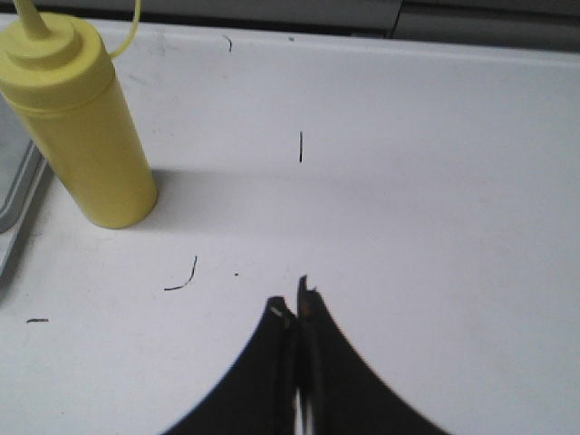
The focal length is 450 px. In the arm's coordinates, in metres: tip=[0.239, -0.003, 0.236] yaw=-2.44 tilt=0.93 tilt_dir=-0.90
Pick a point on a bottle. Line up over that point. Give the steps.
Bottle: pixel (80, 122)
Where the gripper would land: (286, 431)
Error right in the image ≈ -0.122 m
Error up in the image ≈ 0.149 m
Image right, in the arm's axes = (cos(yaw), sin(yaw)) = (cos(-2.44), sin(-2.44)) = (-0.764, -0.645)
Image up, in the arm's axes = (-sin(yaw), cos(yaw)) = (0.645, -0.764)
Move = error right × image right + error up × image up = -0.122 × (-0.764, -0.645) + 0.149 × (0.645, -0.764) = (0.189, -0.035) m
Target = tip + move = (0.239, -0.003) + (0.189, -0.035) = (0.428, -0.038) m
Length of the move = √(0.189² + (-0.035)²) = 0.192 m
Lined up to begin with (within 0.02 m)? 0.192 ≥ 0.02, so no
